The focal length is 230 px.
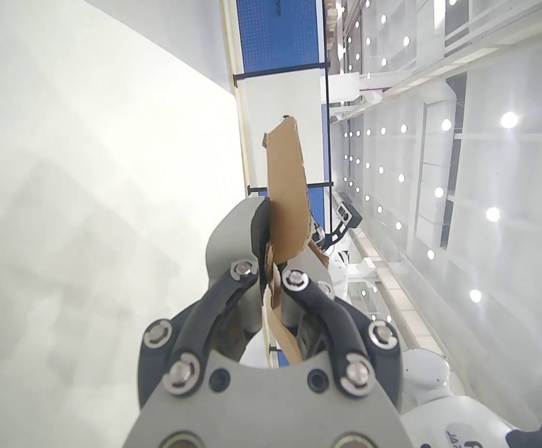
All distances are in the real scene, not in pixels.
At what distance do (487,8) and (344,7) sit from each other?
144.67 inches

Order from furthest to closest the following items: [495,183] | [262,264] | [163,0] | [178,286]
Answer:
[495,183], [163,0], [178,286], [262,264]

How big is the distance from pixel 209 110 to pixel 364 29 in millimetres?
7501

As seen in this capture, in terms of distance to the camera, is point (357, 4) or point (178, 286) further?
point (357, 4)

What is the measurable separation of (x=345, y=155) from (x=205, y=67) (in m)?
6.26

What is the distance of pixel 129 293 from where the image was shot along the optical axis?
0.24m

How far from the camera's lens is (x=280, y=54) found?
263.4cm

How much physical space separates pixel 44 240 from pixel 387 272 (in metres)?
7.21

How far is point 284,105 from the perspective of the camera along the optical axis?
9.243 feet

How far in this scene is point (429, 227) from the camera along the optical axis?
506.4cm

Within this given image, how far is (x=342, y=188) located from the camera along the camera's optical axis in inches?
307.25

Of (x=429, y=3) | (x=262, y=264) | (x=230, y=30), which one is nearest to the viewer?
(x=262, y=264)

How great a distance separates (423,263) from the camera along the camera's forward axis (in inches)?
209.11

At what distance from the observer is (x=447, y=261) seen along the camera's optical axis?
4622 mm

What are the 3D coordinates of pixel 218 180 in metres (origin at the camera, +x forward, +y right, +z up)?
(0.521, -0.120, 0.098)

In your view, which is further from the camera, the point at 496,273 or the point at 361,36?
the point at 361,36

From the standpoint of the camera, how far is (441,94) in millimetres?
4306

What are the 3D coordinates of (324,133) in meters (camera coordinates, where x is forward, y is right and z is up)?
(2.884, 0.682, 1.147)

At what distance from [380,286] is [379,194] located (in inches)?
106.23

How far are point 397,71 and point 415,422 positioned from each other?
6.30 metres

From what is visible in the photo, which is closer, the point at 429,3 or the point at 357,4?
the point at 429,3

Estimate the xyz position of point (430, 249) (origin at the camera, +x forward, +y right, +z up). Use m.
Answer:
(5.080, 3.572, -0.570)

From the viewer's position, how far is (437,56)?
13.046ft
